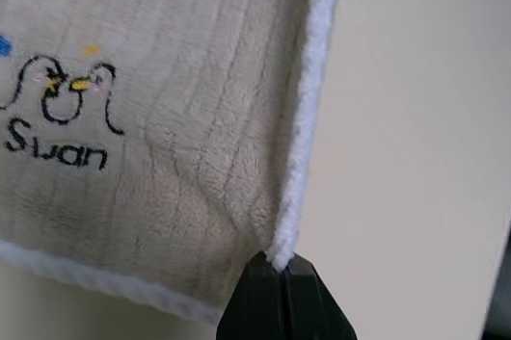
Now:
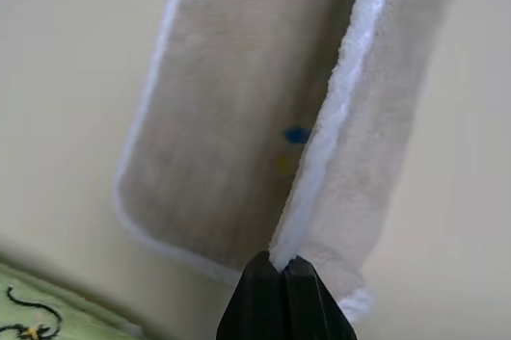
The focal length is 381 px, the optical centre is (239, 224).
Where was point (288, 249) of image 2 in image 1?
moved
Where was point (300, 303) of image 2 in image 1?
on the gripper
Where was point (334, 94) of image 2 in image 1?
moved
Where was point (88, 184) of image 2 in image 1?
out of view
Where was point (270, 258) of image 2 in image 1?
on the gripper
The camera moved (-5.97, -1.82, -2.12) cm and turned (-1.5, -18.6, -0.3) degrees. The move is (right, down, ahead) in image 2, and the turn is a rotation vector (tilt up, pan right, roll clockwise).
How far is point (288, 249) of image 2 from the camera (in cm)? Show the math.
Same point in image 1: it moved, so can't triangulate
Depth by eye ~ 10.0 cm
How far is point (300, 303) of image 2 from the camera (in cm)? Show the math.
Same point in image 1: it moves with the camera, so can't triangulate
Depth by eye ~ 8.5 cm
